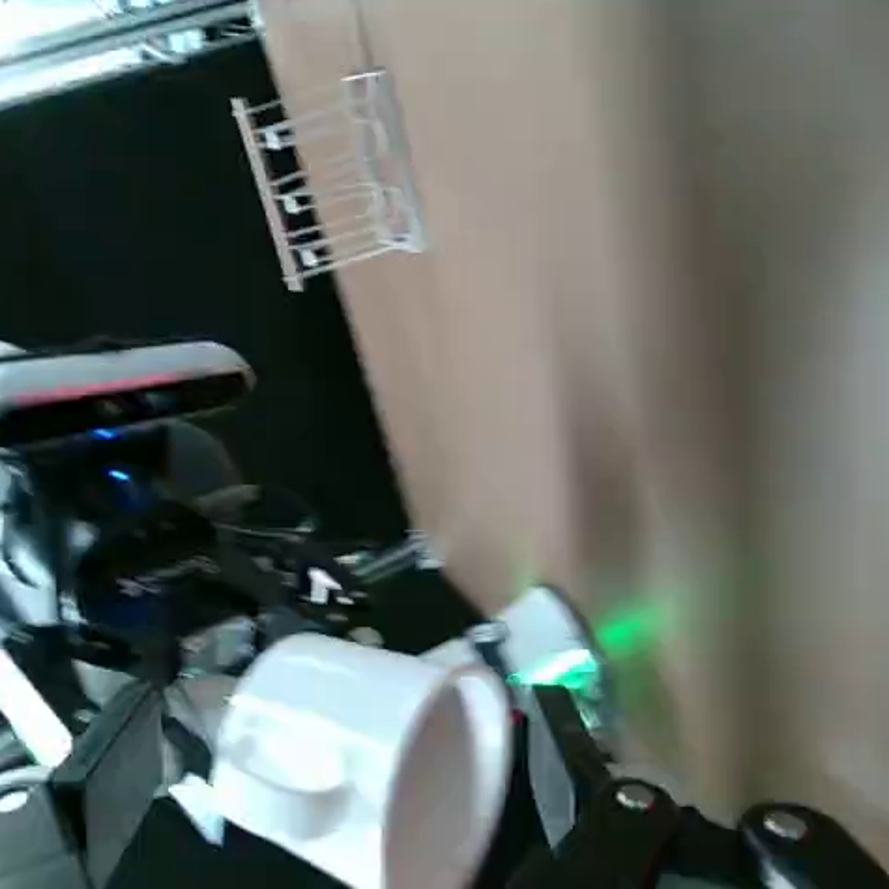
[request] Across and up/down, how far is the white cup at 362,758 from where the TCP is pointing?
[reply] Move the gripper 0.2 cm to the right and 2.1 cm down.
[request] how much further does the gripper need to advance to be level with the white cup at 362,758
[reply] About 1.1 cm along the axis.
